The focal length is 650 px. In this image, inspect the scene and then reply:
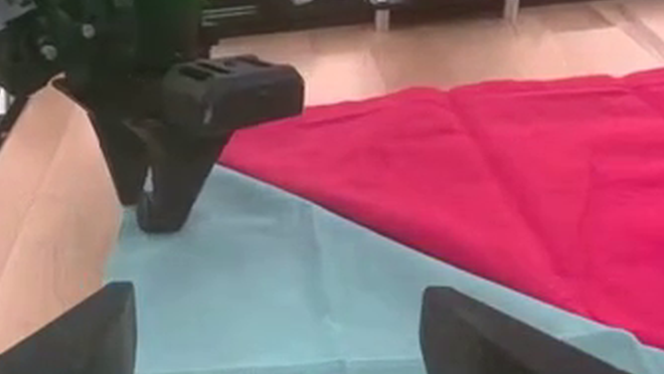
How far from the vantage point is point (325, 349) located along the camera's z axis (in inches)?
11.03

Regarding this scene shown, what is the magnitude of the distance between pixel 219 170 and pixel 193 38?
107 millimetres

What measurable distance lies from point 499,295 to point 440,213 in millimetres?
63

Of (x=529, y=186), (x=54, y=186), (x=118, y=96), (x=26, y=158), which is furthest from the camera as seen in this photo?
(x=26, y=158)

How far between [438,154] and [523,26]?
0.723ft

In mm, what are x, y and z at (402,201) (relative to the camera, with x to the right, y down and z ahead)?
(36, 8, 359)

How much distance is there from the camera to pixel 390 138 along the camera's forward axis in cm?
41.5

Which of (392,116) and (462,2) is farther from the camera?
(462,2)

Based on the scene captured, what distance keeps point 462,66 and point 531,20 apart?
10.4 centimetres

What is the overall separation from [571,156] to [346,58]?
0.671 ft

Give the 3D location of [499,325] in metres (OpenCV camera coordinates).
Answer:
(0.022, 0.019, 0.092)

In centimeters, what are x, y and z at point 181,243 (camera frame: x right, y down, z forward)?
(-8.2, 3.1, 34.2)

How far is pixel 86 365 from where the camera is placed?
0.231ft

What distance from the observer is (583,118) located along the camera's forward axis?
425 millimetres

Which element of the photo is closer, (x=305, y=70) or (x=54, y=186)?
(x=54, y=186)

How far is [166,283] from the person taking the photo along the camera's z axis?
316 millimetres

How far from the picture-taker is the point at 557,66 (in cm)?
49.6

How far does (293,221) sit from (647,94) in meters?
0.251

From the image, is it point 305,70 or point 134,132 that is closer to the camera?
point 134,132

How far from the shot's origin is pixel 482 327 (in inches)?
3.63

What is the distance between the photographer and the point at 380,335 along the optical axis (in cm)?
28.6

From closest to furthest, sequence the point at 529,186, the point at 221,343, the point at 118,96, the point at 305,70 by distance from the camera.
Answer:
the point at 221,343 → the point at 118,96 → the point at 529,186 → the point at 305,70

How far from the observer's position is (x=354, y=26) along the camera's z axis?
0.584m
